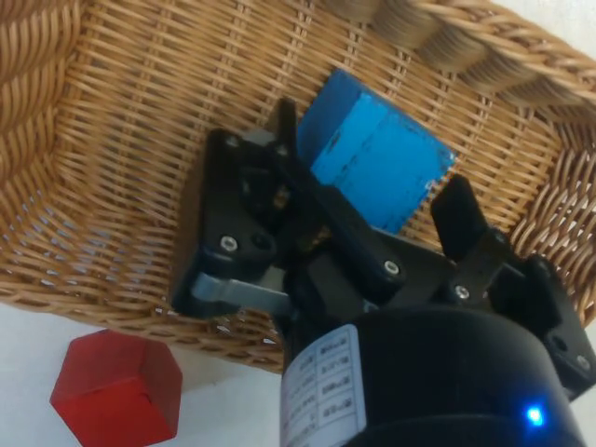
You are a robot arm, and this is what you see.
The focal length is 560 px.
camera to the blue cube near x=383, y=168 distance pls
Use millimeters. Return JSON.
Answer: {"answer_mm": 223}
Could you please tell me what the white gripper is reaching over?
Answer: The gripper is actually black; it's over a wicker basket.
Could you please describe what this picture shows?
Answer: A black robotic gripper is positioned over a woven wicker basket holding a blue block, with a red block on the pale surface outside the basket.
